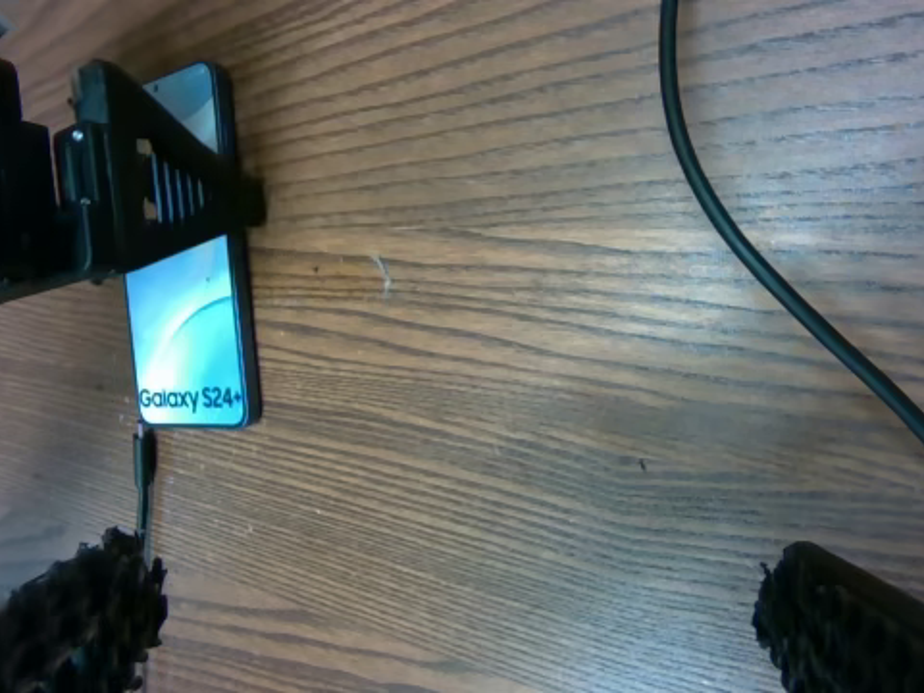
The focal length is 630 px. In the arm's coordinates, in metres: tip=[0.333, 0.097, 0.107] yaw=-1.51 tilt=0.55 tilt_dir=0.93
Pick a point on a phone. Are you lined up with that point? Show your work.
Phone: pixel (187, 291)
Where the gripper would land: (632, 425)
Gap right in the picture ≈ -0.194 m
Gap up in the picture ≈ 0.042 m
Picture right, in the arm's axes = (cos(yaw), sin(yaw)) = (cos(-1.51), sin(-1.51)) = (0.061, -0.998)
Picture up, in the arm's axes = (-sin(yaw), cos(yaw)) = (0.998, 0.061)
Move = gap right × picture right + gap up × picture up = -0.194 × (0.061, -0.998) + 0.042 × (0.998, 0.061) = (0.030, 0.196) m
Goal = tip + move = (0.333, 0.097) + (0.030, 0.196) = (0.363, 0.293) m
Length of the move = √(0.030² + 0.196²) = 0.198 m
Lined up (within 0.02 m)? 0.198 ≥ 0.02, so no
